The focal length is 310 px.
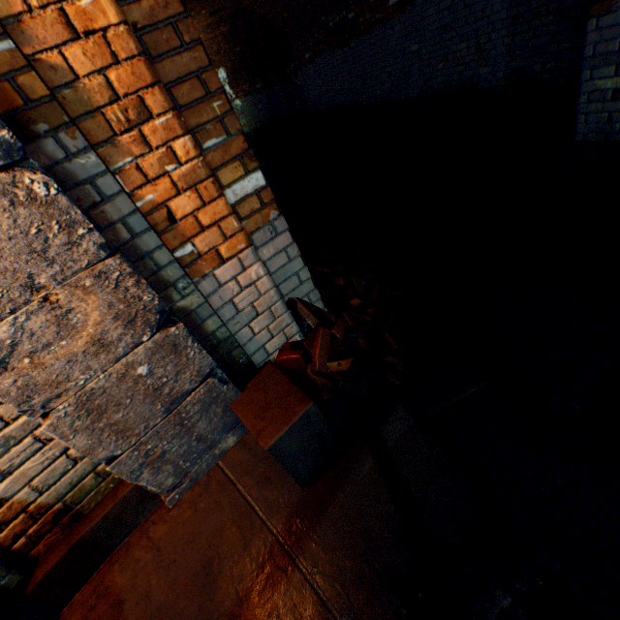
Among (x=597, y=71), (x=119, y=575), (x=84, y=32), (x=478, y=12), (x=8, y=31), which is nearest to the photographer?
(x=8, y=31)

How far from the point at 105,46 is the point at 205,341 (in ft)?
4.32

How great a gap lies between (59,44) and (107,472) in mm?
1858

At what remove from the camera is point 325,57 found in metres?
8.49

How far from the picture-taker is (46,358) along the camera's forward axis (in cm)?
119

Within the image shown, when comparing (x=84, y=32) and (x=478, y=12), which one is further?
(x=478, y=12)

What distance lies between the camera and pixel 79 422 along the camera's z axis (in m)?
1.32

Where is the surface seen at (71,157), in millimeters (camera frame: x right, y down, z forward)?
(-945, -604, 1227)

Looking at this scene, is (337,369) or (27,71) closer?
(27,71)

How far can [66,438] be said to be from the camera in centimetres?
131

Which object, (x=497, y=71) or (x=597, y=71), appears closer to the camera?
(x=597, y=71)

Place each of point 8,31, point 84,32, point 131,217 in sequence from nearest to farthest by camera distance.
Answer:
point 8,31 < point 84,32 < point 131,217

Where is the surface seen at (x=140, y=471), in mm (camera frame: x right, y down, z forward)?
(-846, 807, 1551)

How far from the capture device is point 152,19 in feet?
4.14

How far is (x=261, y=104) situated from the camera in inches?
567

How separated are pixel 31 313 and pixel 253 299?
36.8 inches

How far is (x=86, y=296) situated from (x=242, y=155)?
1003 mm

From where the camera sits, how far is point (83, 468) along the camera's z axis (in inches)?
61.2

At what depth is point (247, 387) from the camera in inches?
71.9

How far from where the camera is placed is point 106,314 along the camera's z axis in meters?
1.28

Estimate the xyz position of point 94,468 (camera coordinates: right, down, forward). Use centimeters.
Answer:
(-110, 81, 159)

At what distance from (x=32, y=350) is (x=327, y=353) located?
153 centimetres

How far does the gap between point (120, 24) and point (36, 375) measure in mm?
1325
